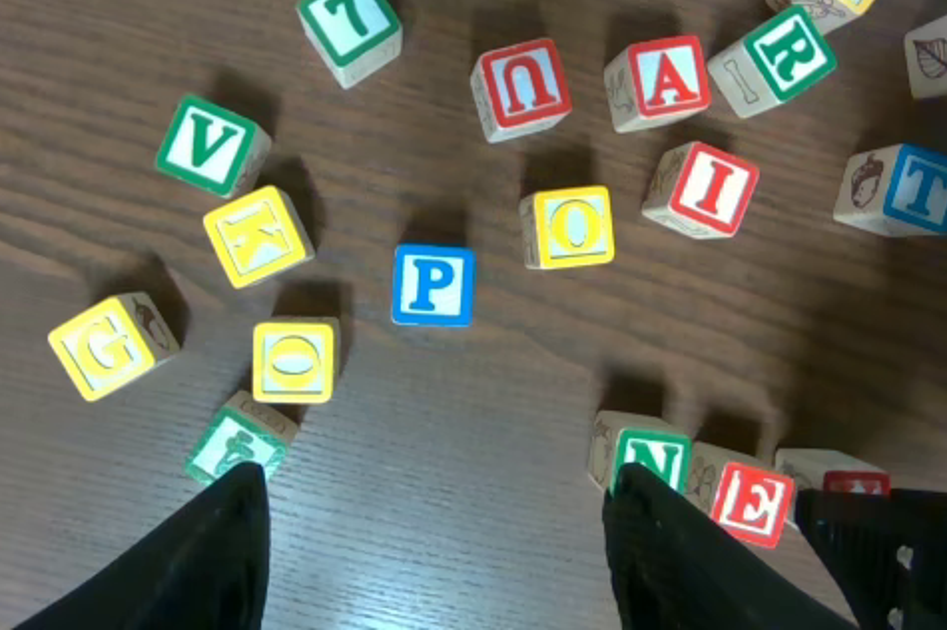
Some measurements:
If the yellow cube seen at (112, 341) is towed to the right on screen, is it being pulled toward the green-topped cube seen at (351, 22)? Yes
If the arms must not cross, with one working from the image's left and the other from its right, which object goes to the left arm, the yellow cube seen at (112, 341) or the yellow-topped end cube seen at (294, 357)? The yellow cube
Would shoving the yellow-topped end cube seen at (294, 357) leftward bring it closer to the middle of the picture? No
